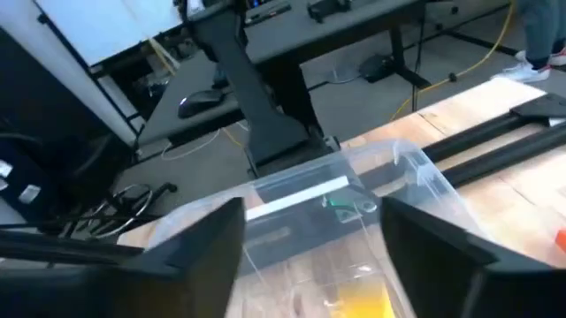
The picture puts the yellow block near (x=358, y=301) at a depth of 30.5 cm.
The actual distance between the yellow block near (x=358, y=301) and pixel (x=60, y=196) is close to 169.3 cm.
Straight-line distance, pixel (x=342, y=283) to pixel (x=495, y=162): 24.5 cm.
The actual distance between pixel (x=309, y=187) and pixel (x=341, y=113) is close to 195.6 cm.
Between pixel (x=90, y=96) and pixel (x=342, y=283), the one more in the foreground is pixel (x=342, y=283).
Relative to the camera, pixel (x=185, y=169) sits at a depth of 231.3 cm.
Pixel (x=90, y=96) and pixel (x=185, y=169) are 122.5 cm apart.
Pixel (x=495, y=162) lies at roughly 36.0 cm from the camera.
